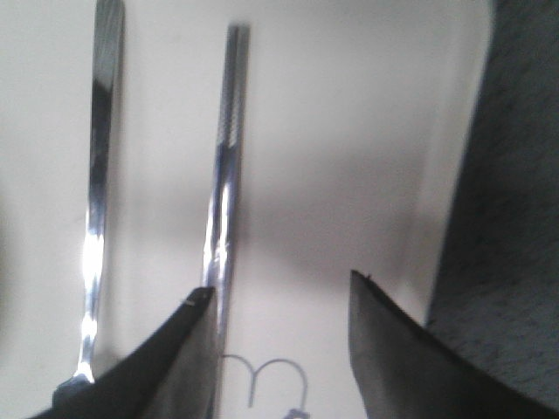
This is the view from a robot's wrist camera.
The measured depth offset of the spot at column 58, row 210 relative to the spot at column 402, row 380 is 0.095 m.
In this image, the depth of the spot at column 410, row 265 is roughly 0.170 m.
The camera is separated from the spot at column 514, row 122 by 0.162 m.
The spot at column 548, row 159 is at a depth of 0.165 m.
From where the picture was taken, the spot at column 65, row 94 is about 0.161 m away.
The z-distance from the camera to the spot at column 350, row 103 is 0.160 m.
